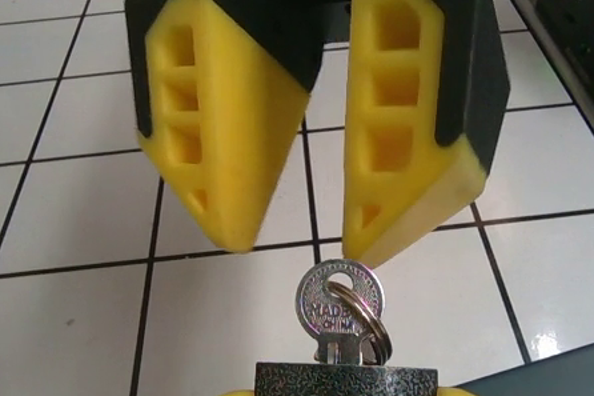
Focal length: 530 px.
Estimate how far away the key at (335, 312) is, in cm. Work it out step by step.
True size: about 1.6 cm
Endpoints: (297, 312), (381, 312)
Size in the image = 381 - 297 = 84 px
Distance from the camera = focal length * true size / size in the image = 530 * 1.6 / 84 = 10.1 cm
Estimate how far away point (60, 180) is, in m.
0.364
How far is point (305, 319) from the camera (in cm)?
10.1
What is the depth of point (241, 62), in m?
0.136
